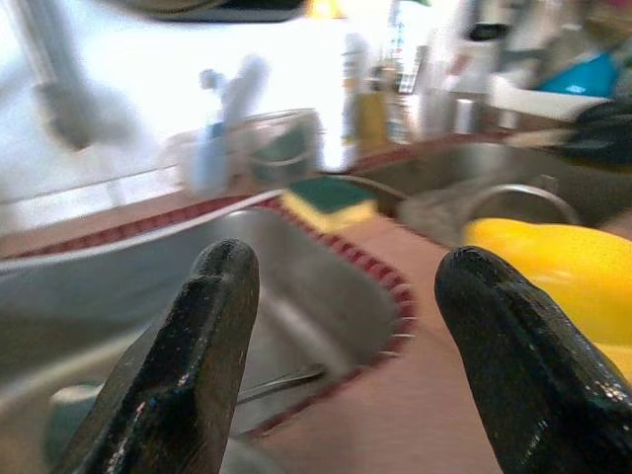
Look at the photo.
The spot at pixel (65,32) is at a depth of 16.9in.
The direct distance between the spot at pixel (105,68) and the spot at pixel (94,166) works out to 4.6in.
The camera's distance to the spot at pixel (338,141) comes out to 22.3in.
